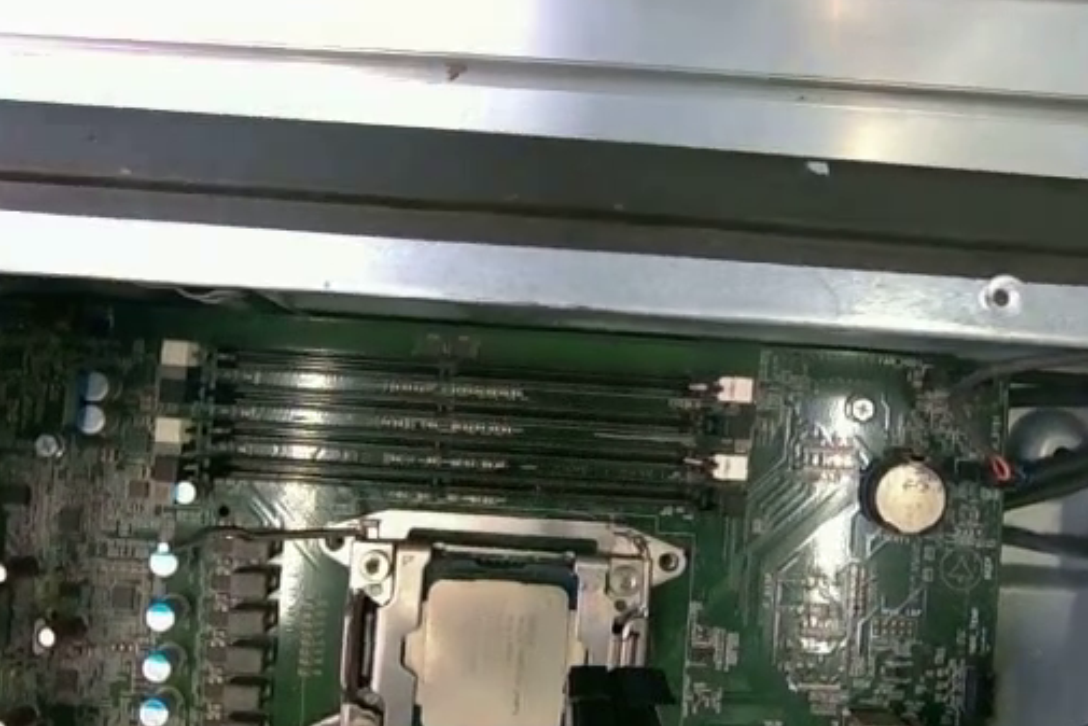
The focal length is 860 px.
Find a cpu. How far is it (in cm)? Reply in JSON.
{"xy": [492, 653], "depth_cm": 23.6}
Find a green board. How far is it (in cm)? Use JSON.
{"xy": [821, 561], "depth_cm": 24.7}
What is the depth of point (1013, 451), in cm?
26.5
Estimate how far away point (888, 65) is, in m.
0.27
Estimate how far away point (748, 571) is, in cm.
24.7
